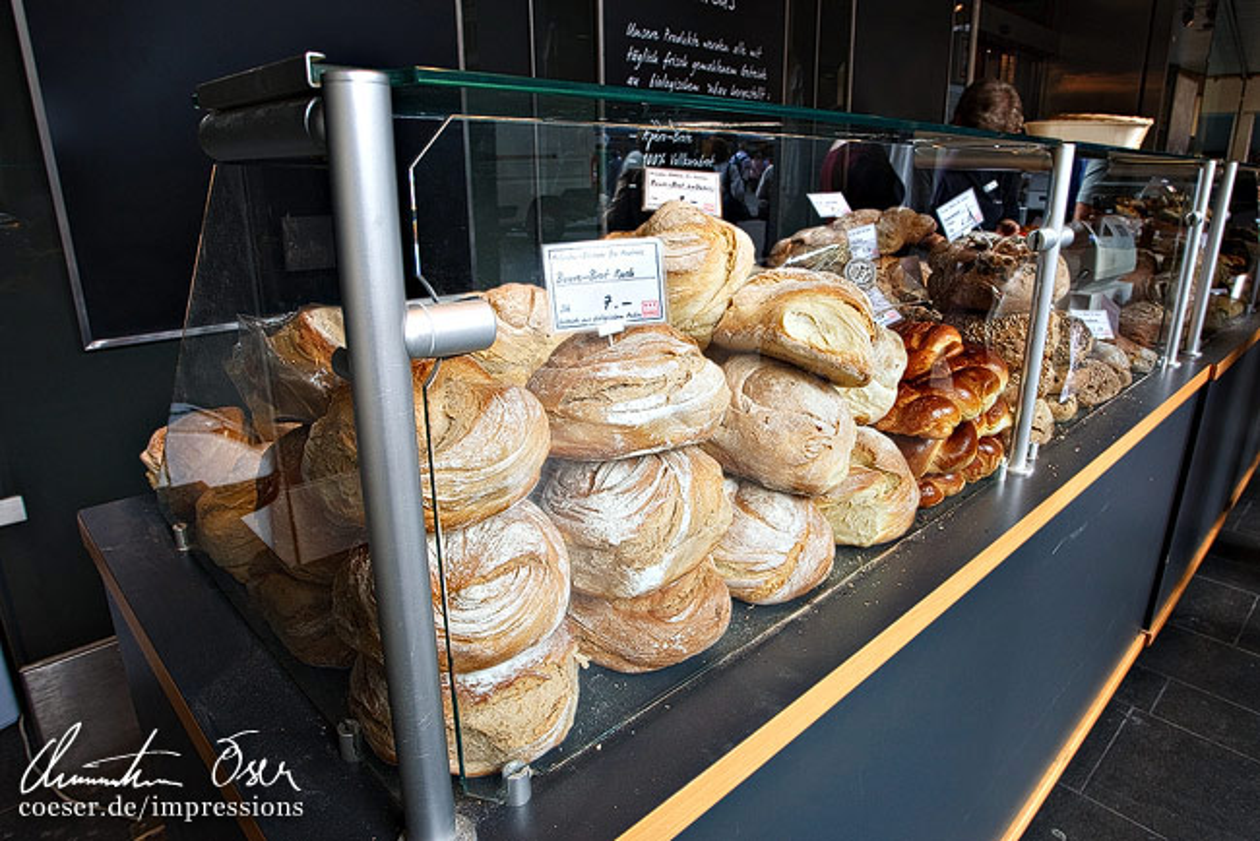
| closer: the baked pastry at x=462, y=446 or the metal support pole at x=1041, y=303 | The baked pastry |
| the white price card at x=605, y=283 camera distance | 4.4 feet |
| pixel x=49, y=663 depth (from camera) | 9.8 feet |
